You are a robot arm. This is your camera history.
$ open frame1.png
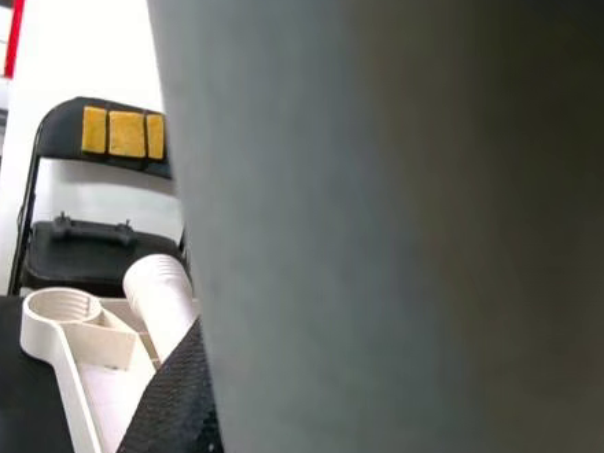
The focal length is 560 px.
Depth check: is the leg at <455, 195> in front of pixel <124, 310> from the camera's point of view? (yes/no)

yes

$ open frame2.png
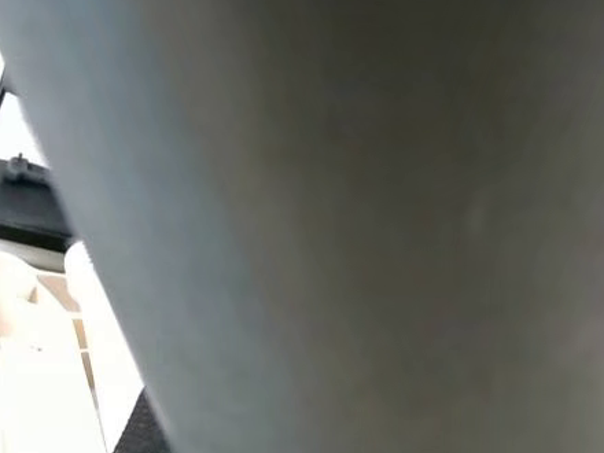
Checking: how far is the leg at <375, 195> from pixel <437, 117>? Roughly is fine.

It comes to 8 mm.

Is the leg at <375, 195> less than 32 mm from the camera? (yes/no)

no

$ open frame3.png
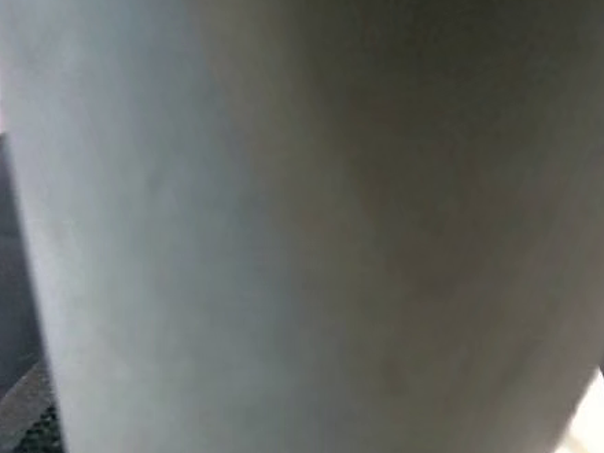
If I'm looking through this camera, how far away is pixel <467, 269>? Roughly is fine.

Close to 46 mm.

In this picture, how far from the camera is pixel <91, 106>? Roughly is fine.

Approximately 50 mm.

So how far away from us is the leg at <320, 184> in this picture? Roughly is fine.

Its depth is about 43 mm.

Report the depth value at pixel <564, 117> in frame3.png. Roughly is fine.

It's about 43 mm away.

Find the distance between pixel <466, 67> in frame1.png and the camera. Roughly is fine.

It's 39 mm away.

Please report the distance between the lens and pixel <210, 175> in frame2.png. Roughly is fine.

Maybe 49 mm.

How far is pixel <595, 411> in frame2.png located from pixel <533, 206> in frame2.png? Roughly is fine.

I'd say 25 mm.

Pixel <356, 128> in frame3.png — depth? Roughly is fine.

Roughly 41 mm.

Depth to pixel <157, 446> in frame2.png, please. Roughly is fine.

It's 68 mm away.

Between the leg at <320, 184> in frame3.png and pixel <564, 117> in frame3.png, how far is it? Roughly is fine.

Roughly 20 mm in a straight line.

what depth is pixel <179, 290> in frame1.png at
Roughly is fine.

Depth: 441 mm.

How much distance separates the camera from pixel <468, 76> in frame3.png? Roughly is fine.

Maybe 40 mm.

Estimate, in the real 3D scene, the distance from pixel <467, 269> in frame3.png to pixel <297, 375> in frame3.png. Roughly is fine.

Around 17 mm, point to point.

